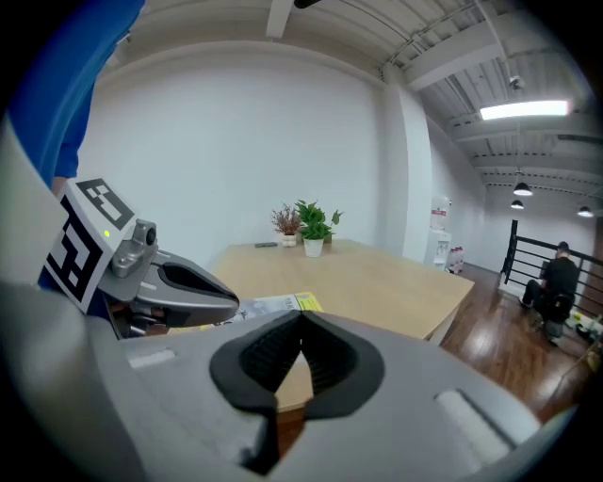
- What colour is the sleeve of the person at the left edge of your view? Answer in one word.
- Blue
- what depth is point (360, 263) at
Tell me briefly.
- Roughly 66.3 centimeters from the viewpoint.
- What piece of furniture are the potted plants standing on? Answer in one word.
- Table
- If I'm looking through this camera, how far away is the white wall located at (254, 132)? Tell me briefly.
- 90.0 centimeters from the camera.
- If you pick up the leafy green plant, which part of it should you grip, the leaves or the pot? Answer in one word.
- Pot
